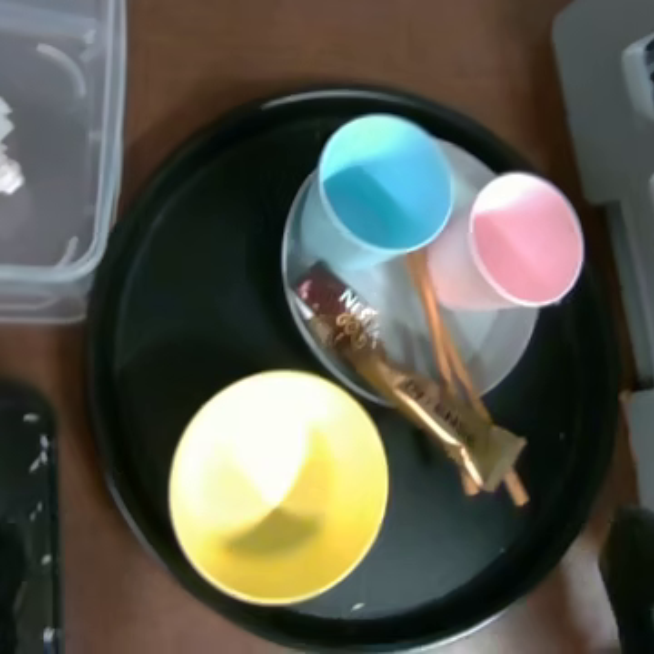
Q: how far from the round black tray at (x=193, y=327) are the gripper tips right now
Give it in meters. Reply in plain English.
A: The fingertips are 0.277 meters from the round black tray at (x=193, y=327).
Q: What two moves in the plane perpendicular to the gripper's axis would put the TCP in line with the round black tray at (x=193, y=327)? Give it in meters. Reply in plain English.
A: Aligning the claw with the round black tray at (x=193, y=327) in the gripper's own frame takes 0.077 meters left and 0.086 meters down.
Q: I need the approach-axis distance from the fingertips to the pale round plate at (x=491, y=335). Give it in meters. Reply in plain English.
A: The pale round plate at (x=491, y=335) is 0.301 meters ahead.
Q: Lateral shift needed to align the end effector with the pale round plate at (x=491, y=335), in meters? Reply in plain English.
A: For the pale round plate at (x=491, y=335): 0.120 meters right.
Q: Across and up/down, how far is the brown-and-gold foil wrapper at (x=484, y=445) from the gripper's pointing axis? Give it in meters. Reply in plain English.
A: Aligning the claw with the brown-and-gold foil wrapper at (x=484, y=445) in the end effector's frame takes 0.095 meters right and 0.141 meters down.
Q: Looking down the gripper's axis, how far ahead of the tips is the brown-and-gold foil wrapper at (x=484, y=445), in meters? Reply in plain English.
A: It's 0.208 meters.
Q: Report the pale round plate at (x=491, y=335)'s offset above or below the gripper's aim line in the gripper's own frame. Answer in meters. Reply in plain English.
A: For the arm to point straight at the pale round plate at (x=491, y=335), its up/down shift in gripper coordinates is 0.115 meters down.
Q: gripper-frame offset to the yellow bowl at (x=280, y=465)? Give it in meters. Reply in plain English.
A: Measured from the fingertips in the gripper's frame, the yellow bowl at (x=280, y=465) lies 0.024 meters left, 0.161 meters down and 0.215 meters forward.
